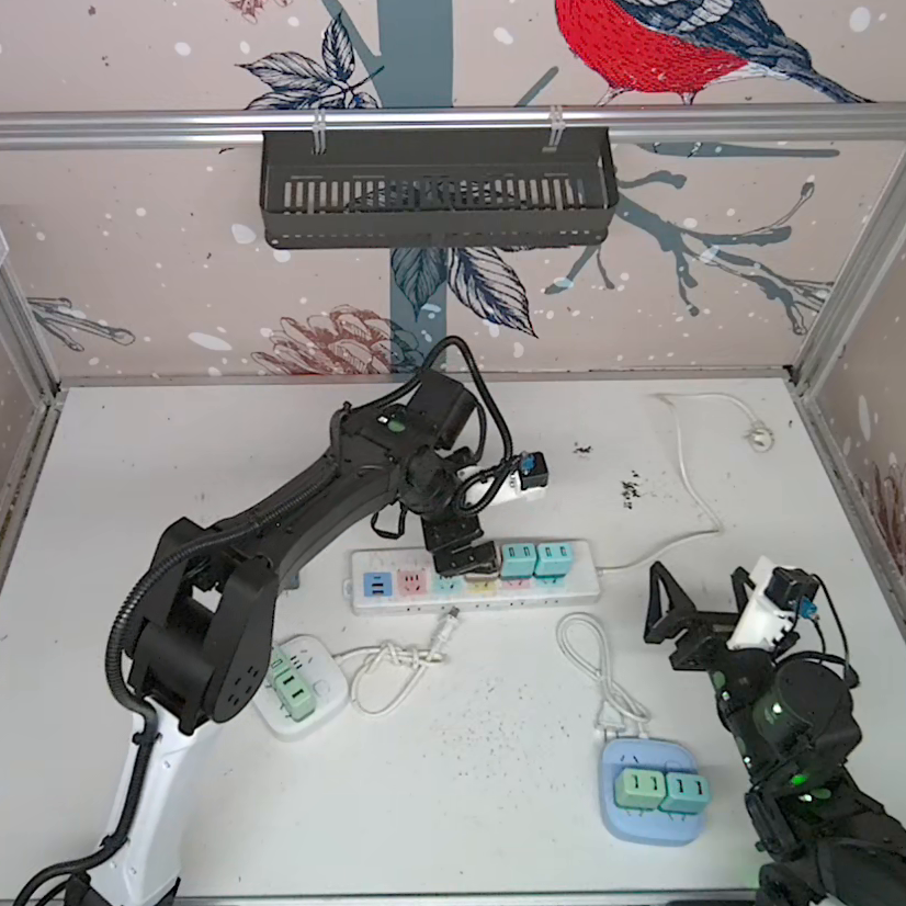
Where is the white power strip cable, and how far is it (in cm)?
(674, 502), 108.3 cm
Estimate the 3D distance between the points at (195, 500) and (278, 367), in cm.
27.3
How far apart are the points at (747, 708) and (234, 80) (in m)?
0.85
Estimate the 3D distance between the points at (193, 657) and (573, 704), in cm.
51.1
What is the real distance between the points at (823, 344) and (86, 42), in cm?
108.3
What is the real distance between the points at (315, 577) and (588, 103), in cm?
67.0
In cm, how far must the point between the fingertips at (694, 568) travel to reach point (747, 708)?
15.9
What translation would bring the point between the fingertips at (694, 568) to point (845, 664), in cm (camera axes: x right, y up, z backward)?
5.7, -5.2, 16.9
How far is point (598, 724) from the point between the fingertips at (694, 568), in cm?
20.9
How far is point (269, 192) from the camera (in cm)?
94.6
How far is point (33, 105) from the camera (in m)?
0.95
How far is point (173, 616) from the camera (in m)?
0.57
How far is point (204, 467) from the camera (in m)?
1.14
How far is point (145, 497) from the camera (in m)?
1.10
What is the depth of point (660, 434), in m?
1.16
